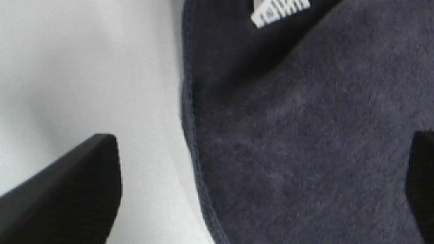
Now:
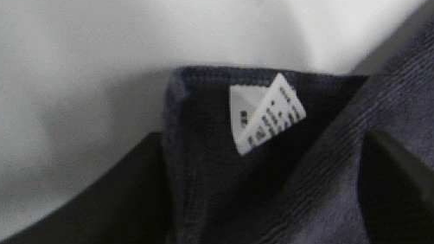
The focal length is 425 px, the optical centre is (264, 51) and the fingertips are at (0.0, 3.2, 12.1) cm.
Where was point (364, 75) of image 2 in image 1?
out of view
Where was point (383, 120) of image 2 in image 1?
[373, 8]
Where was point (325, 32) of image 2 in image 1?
out of view
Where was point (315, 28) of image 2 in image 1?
out of view
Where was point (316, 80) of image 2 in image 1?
out of view
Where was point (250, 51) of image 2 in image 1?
out of view
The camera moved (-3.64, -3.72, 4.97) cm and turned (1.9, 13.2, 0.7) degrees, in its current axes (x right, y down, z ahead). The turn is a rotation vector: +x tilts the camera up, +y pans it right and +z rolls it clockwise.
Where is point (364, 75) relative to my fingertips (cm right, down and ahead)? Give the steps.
In image 1: out of view, so can't triangulate
Depth ≈ 15.7 cm
Right of the camera = (x - centre x) * depth / focal length = (364 - 264) * 15.7 / 425 = 3.7 cm
Down from the camera = (y - centre y) * depth / focal length = (75 - 51) * 15.7 / 425 = 0.9 cm
From the fingertips = (right, down, depth) - fingertips = (3.7, 0.9, 15.7) - (0.0, 3.2, 12.1) = (3.7, -2.3, 3.6) cm
Between the fingers? no
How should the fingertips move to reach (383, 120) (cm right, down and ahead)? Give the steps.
In image 1: (373, 8)
Lens distortion: small
Without the rotation = (373, 8) rotated by (-1.9, -13.2, -0.7) degrees = (272, 23)
Parallax in x = 272 - 383 = -111 px
Pixels from centre = 272 - 264 = 8 px
Depth = (focal length * move right - pixels from centre * move ahead) / parallax = (425 * (-3.64) - 8 * 4.97) / (-111) = (-1547 - 39.76) / (-111) = -1586.76 / (-111) = 14.3 cm
Right of the camera = (x - centre x) * depth / focal length = (383 - 264) * 14.3 / 425 = 4.0 cm
Down from the camera = (y - centre y) * depth / focal length = (120 - 51) * 14.3 / 425 = 2.3 cm
From the fingertips = (right, down, depth) - fingertips = (4.0, 2.3, 14.3) - (0.0, 3.2, 12.1) = (4.0, -0.9, 2.2) cm
Between the fingers? no
